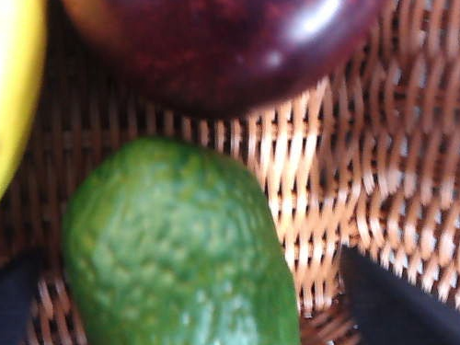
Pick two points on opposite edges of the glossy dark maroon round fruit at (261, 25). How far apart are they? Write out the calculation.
True size ≈ 6.0 cm
Opposite edges: (76, 25), (368, 25)
Apparent size = 368 - 76 = 292 px
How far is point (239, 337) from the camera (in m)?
0.09
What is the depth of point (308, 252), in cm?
15.9
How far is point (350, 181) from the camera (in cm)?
15.4
